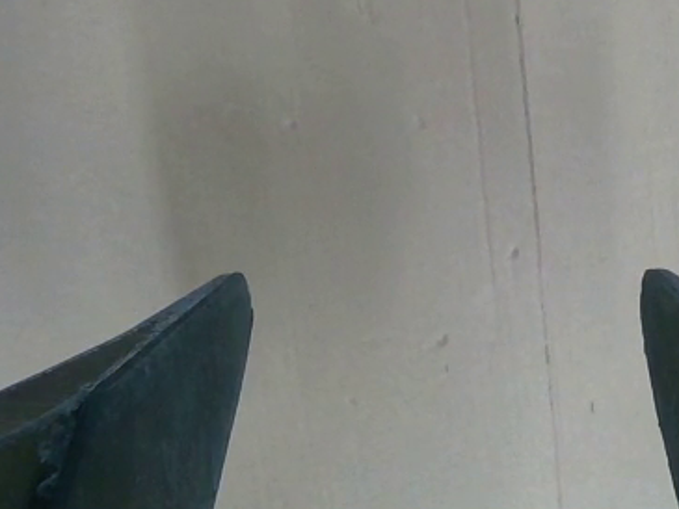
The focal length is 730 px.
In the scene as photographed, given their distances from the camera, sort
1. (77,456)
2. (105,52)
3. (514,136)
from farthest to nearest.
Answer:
1. (514,136)
2. (105,52)
3. (77,456)

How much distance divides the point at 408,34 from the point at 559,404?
13.8 centimetres

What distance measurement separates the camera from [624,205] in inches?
9.57

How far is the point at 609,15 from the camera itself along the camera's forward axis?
9.04 inches

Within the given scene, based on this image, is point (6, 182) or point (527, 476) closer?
point (6, 182)

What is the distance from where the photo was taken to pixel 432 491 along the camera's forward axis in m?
0.25

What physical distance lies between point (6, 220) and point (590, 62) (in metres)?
0.19

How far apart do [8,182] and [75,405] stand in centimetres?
14.5

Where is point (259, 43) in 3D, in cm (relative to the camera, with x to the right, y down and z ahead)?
(-2.4, -6.3, 21.7)

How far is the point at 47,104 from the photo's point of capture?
0.21 metres

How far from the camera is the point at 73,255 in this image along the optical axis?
0.731 feet

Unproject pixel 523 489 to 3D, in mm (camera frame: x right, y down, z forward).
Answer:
(66, 84, 258)

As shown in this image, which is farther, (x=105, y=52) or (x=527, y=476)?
(x=527, y=476)

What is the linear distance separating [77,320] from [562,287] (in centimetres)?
15.4

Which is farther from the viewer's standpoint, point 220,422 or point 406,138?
point 406,138

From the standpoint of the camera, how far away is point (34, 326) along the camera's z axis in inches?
8.87

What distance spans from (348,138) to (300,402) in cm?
8.6

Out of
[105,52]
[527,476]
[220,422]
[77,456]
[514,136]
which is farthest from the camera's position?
[527,476]

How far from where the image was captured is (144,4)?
0.21m

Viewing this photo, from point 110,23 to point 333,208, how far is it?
83 millimetres

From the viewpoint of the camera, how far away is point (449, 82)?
227 mm

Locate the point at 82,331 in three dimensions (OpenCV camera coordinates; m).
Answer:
(-0.074, 0.022, 0.227)

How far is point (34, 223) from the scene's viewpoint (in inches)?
8.65
